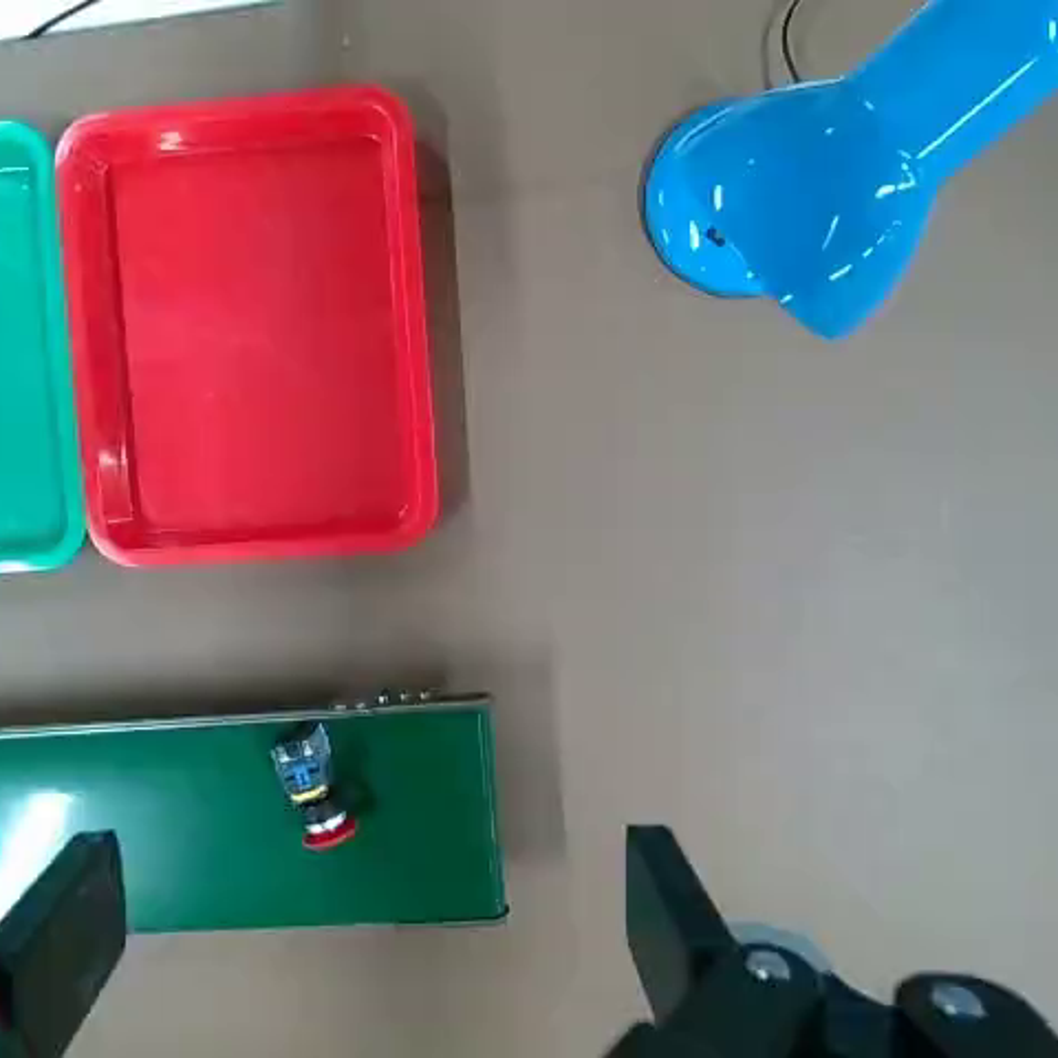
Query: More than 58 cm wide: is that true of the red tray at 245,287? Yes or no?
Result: No.
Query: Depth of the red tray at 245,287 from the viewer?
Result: The camera is 0.643 m from the red tray at 245,287.
